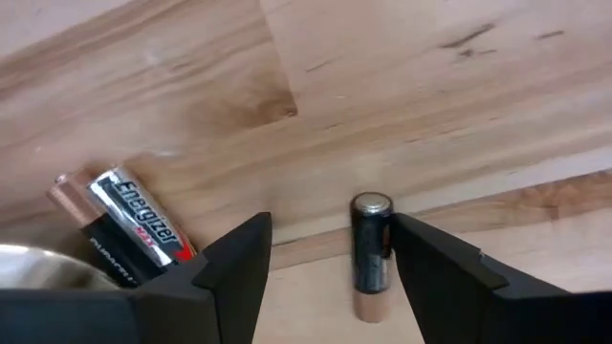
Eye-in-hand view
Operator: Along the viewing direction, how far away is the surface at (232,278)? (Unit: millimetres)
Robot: Roughly 66 millimeters
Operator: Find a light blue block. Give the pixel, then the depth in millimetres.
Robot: I can't tell, because I don't see any light blue block.
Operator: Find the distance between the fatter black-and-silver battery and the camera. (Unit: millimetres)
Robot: Roughly 113 millimeters
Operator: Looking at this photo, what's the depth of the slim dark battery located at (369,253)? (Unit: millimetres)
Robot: Roughly 114 millimeters
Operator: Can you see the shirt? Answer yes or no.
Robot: No
